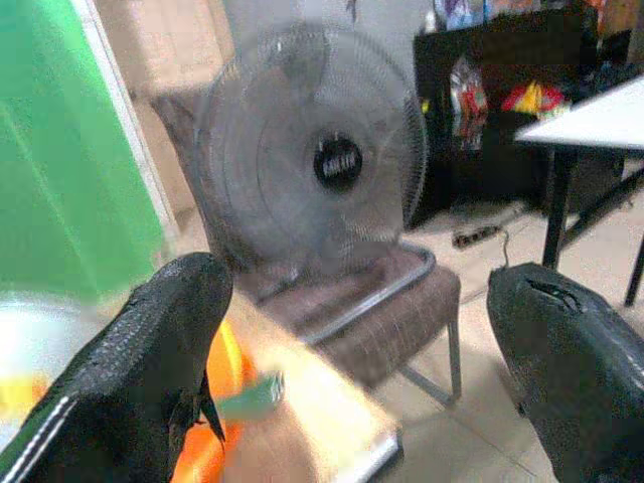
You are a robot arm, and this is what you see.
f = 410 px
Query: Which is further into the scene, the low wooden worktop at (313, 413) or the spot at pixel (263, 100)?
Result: spot at pixel (263, 100)
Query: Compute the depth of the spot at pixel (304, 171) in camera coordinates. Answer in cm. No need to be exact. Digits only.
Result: 65
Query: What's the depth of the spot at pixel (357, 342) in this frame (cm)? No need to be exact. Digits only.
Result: 68
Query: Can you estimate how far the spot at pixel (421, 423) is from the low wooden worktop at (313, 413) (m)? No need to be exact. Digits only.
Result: 0.79
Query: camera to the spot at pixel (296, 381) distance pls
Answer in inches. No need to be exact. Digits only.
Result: 11
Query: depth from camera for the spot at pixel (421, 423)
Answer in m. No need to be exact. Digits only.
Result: 0.94
